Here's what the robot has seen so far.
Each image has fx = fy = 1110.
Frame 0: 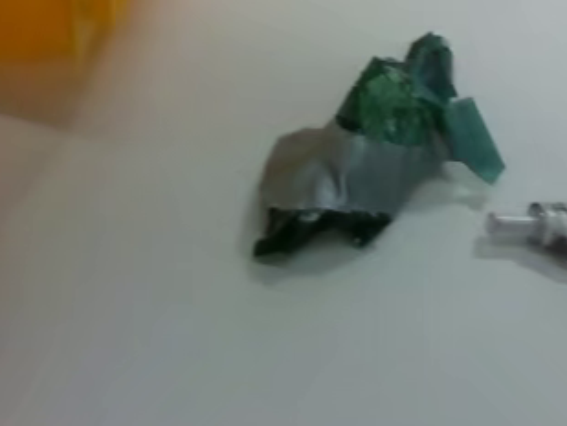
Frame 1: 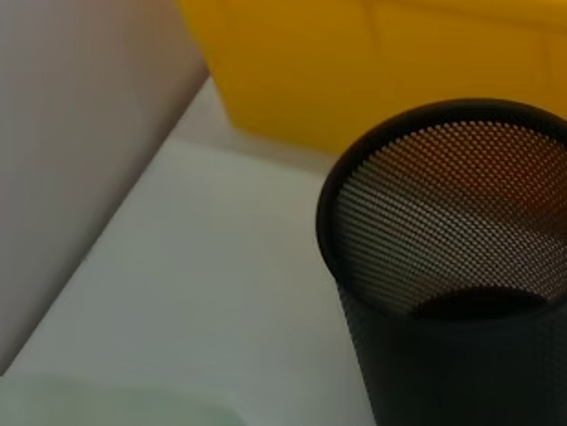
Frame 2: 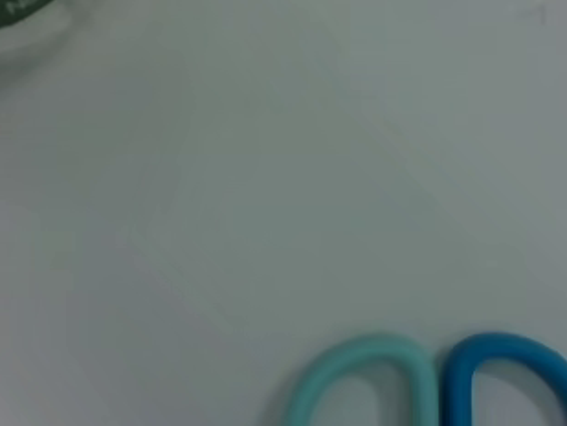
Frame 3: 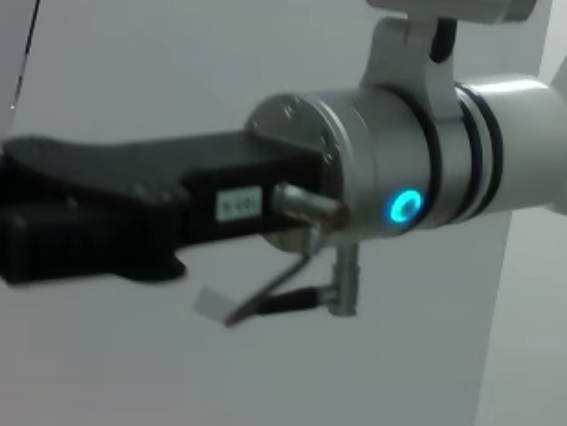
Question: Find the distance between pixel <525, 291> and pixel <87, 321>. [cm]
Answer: 188.1

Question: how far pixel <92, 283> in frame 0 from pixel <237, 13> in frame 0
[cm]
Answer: 9.5

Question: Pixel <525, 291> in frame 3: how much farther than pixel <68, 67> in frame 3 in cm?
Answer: 171.9

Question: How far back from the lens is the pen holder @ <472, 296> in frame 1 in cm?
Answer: 40.5

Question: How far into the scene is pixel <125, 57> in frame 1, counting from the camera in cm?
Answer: 46.6

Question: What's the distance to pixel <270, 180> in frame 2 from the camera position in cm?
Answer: 19.5

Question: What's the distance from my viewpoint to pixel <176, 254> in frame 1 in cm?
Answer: 45.6

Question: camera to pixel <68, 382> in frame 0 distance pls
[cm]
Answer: 25.4

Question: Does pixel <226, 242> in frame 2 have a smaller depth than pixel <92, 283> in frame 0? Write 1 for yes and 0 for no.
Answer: 1

